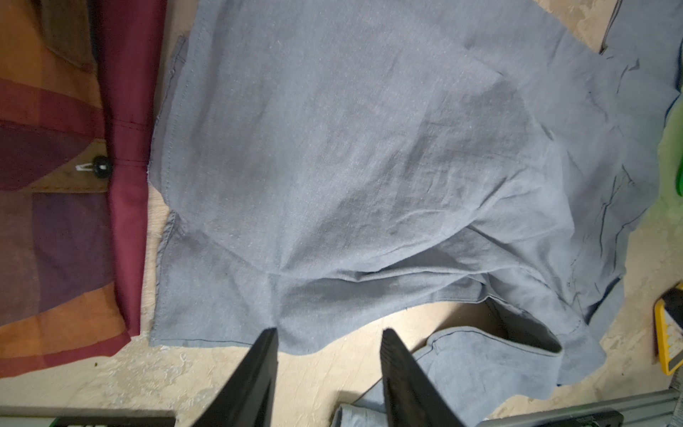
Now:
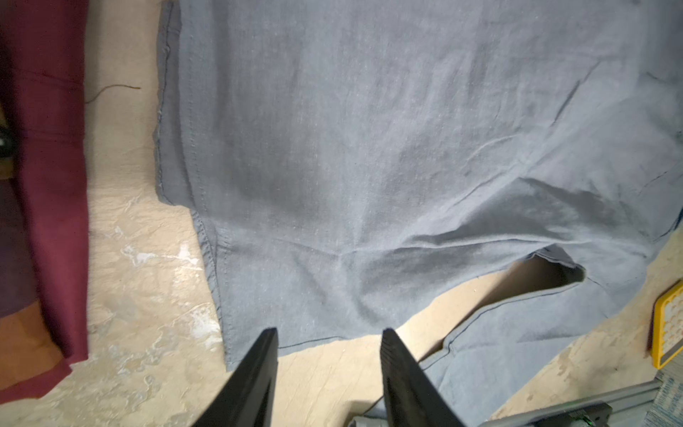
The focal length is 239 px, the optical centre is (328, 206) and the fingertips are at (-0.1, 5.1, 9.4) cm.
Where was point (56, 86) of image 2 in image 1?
[137, 129]
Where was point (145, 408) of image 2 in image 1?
[180, 381]
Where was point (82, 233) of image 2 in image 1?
[143, 233]
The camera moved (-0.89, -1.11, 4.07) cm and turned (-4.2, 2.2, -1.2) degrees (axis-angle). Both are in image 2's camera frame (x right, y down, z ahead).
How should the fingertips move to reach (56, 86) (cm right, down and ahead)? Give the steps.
Same point in image 1: (137, 129)
Lens distortion: small
With the camera's turn undone = (137, 129) rotated by (4.2, -2.2, 1.2) degrees = (118, 102)
Shift in x = 118 - 56 = 62 px
Pixels from centre = 118 - 328 = -210 px
Depth = (focal length × move right - pixels from centre × move ahead) / shift = (239 × (-0.89) - (-210) × 4.07) / 62 = (-212.71 - (-854.7)) / 62 = 641.99 / 62 = 10.4 cm
Right of the camera ≈ -11.8 cm
Down from the camera ≈ -4.9 cm
Offset = (right, down, depth) - fingertips = (-11.8, -4.9, 10.4) - (-0.1, 5.1, 9.4) = (-11.7, -10.0, 1.0) cm
Between the fingers? no
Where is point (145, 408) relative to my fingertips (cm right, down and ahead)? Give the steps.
Same point in image 1: (180, 381)
Lens distortion: small
With the camera's turn undone = (180, 381) rotated by (4.2, -2.2, 1.2) degrees = (171, 356)
Shift in y = 356 - 408 = -52 px
Pixels from centre = 356 - 206 = 150 px
Depth = (focal length × move down - pixels from centre × move ahead) / shift = (239 × (-1.11) - 150 × 4.07) / (-52) = (-265.29 - 610.5) / (-52) = -875.79 / (-52) = 16.8 cm
Right of the camera ≈ -12.8 cm
Down from the camera ≈ 13.3 cm
Offset = (right, down, depth) - fingertips = (-12.8, 13.3, 16.8) - (-0.1, 5.1, 9.4) = (-12.7, 8.2, 7.4) cm
Between the fingers? no
